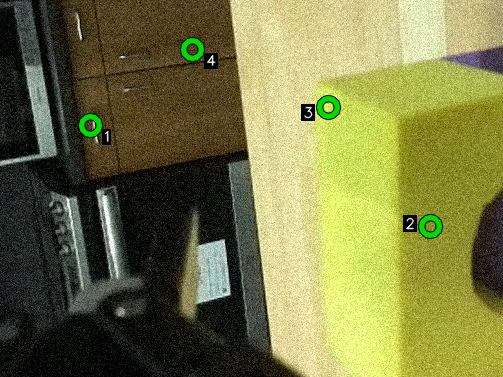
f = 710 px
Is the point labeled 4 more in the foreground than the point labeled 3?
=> no
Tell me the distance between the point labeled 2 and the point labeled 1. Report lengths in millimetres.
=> 2319
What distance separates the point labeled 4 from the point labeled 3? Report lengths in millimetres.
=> 2368
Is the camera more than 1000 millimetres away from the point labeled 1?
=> yes
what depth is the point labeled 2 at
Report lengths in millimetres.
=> 156
